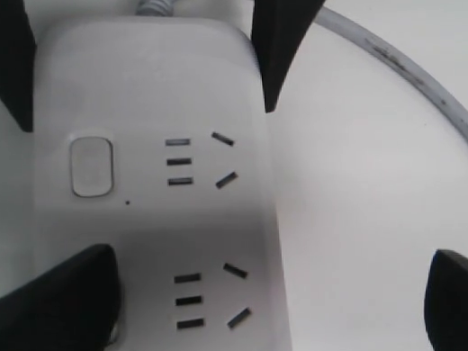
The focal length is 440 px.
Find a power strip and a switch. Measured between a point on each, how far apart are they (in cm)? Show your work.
Power strip: at (152, 152), depth ≈ 12.4 cm
Switch: at (92, 152), depth ≈ 12.0 cm
Gap across the image ≈ 1.5 cm
Depth gap = 12.4 - 12.0 = 0.4 cm
Distance = sqrt(gap across the image^2 + depth gap^2) = sqrt(1.5^2 + 0.4^2) = 1.6 cm
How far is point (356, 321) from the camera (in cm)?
16.2
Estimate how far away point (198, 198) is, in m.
0.124
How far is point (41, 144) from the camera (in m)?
0.118
